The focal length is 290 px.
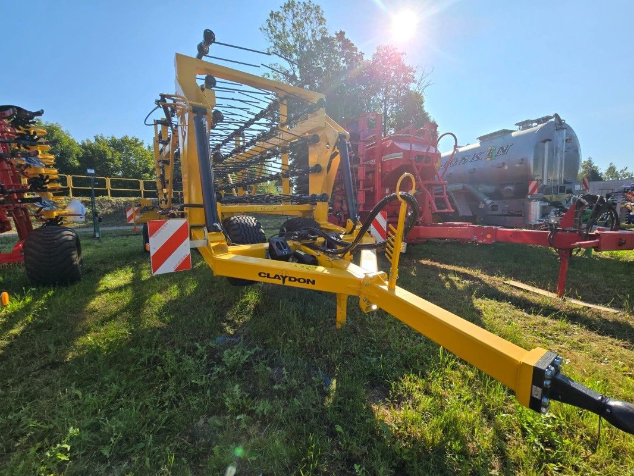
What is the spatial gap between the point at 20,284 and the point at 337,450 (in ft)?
15.2

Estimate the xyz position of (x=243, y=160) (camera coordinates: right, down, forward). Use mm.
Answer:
(-1242, -1302, 4957)

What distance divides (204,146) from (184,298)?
1.83 m

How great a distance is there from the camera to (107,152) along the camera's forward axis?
3016 centimetres

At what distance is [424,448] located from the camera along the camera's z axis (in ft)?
5.05

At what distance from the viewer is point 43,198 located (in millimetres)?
4105

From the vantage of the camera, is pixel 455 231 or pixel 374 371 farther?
pixel 455 231

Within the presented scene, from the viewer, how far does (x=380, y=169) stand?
616 centimetres

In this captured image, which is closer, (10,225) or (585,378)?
(585,378)

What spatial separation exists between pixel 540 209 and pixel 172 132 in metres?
8.74

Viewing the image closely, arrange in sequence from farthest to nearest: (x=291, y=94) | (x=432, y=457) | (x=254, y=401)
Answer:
(x=291, y=94)
(x=254, y=401)
(x=432, y=457)

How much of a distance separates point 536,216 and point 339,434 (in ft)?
25.9

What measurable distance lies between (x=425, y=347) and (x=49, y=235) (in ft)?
14.7

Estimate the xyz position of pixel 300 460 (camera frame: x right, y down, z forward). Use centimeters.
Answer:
(-8, 111, 146)

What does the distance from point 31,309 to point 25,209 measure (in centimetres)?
217

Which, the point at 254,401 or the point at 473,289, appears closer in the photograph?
the point at 254,401

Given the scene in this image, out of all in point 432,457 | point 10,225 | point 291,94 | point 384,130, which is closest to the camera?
point 432,457

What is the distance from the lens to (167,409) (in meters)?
1.75

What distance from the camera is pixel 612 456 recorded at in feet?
4.84

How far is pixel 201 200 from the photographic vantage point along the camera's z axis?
9.54ft

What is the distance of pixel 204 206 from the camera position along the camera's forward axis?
273 cm

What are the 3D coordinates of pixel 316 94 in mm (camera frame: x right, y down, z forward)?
(-4, -1899, 3875)

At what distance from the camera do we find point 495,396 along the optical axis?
1.86 metres
